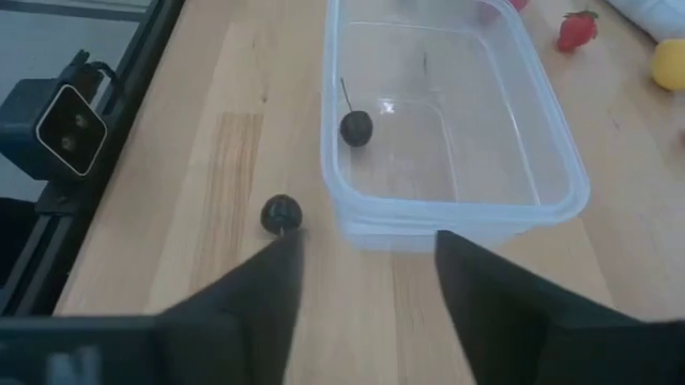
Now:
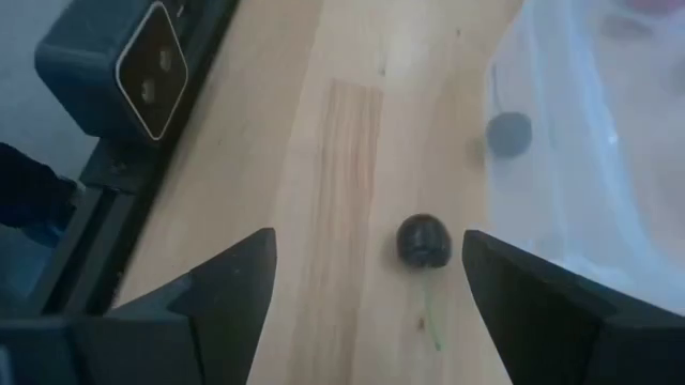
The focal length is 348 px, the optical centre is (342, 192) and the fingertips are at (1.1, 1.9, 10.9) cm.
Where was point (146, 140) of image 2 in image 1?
[75, 177]
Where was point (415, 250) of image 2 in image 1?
[274, 219]
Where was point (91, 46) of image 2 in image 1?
[21, 120]
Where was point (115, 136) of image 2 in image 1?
[58, 177]
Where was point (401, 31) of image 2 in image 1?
[280, 67]
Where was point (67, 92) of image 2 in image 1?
[13, 153]
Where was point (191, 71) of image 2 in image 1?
[112, 124]
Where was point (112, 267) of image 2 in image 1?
[59, 269]
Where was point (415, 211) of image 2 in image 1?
[276, 193]
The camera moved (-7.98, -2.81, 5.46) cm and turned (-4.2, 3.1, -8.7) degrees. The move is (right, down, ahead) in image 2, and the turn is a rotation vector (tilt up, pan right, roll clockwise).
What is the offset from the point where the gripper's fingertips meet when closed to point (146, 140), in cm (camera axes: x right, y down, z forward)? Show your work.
Same point in image 1: (75, 177)
Lens distortion: small
Without the rotation = (75, 177) rotated by (4.2, -3.1, 8.7) degrees = (49, 106)
Disparity in x = 49 - 146 = -97 px
Pixels from centre = 49 - 342 = -293 px
Depth = (focal length * move right - pixels from centre * move ahead) / disparity = (348 * (-7.98) - (-293) * 5.46) / (-97) = (-2777.04 - (-1599.78)) / (-97) = -1177.26 / (-97) = 12.1 cm
Right of the camera = (x - centre x) * depth / focal length = (146 - 342) * 12.1 / 348 = -6.8 cm
Down from the camera = (y - centre y) * depth / focal length = (140 - 192) * 12.1 / 348 = -1.8 cm
From the fingertips = (right, down, depth) - fingertips = (-6.8, -1.8, 12.1) - (1.1, 1.9, 10.9) = (-7.9, -3.7, 1.2) cm
If I closed now, would that point be between the fingertips? no
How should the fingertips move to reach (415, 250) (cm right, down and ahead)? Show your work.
Same point in image 1: (274, 219)
Lens distortion: small
Without the rotation = (274, 219) rotated by (4.2, -3.1, 8.7) degrees = (253, 182)
Disparity in x = 253 - 415 = -162 px
Pixels from centre = 253 - 342 = -89 px
Depth = (focal length * move right - pixels from centre * move ahead) / disparity = (348 * (-7.98) - (-89) * 5.46) / (-162) = (-2777.04 - (-485.94)) / (-162) = -2291.1 / (-162) = 14.1 cm
Right of the camera = (x - centre x) * depth / focal length = (415 - 342) * 14.1 / 348 = 3.0 cm
Down from the camera = (y - centre y) * depth / focal length = (250 - 192) * 14.1 / 348 = 2.4 cm
From the fingertips = (right, down, depth) - fingertips = (3.0, 2.4, 14.1) - (1.1, 1.9, 10.9) = (1.9, 0.5, 3.2) cm
If I closed now, would that point be between the fingertips? no
